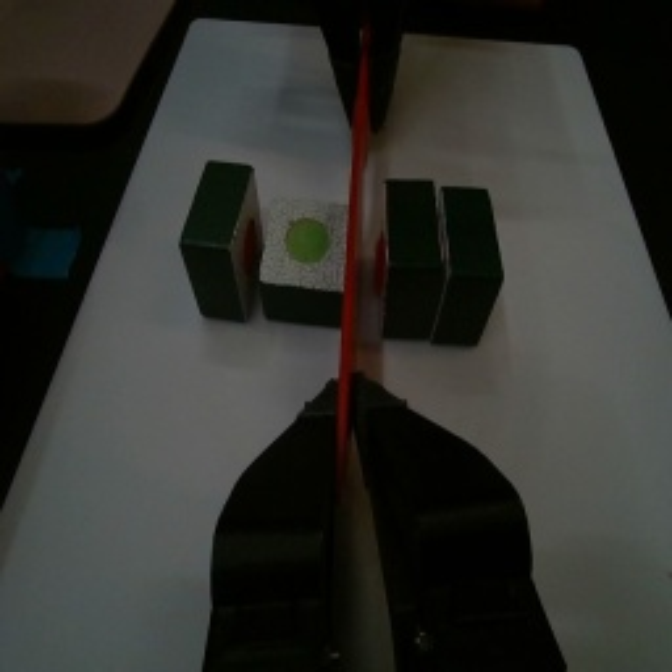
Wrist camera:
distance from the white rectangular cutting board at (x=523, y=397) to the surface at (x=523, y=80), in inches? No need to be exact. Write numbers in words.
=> Six inches.
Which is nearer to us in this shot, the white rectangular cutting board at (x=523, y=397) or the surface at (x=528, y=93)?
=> The white rectangular cutting board at (x=523, y=397).
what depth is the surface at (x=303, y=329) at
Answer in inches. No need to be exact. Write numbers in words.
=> Seven inches.
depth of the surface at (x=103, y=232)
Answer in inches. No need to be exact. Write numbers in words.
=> Eight inches.
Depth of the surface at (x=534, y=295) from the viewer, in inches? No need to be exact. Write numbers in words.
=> Seven inches.
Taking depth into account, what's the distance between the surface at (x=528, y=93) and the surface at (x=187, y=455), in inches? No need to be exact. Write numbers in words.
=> Ten inches.
